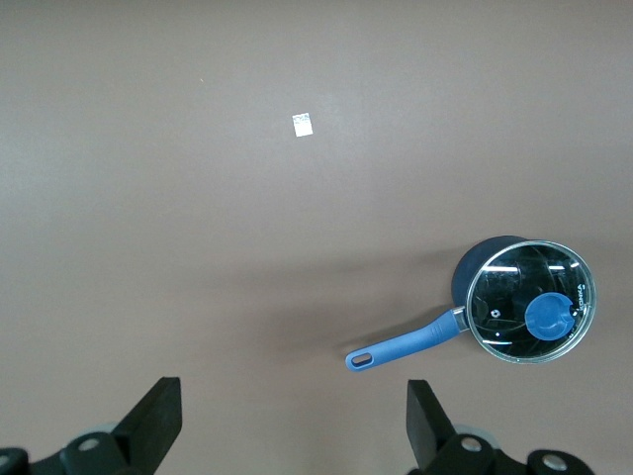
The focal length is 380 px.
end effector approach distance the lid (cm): 31.9
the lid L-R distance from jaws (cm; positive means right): +27.9
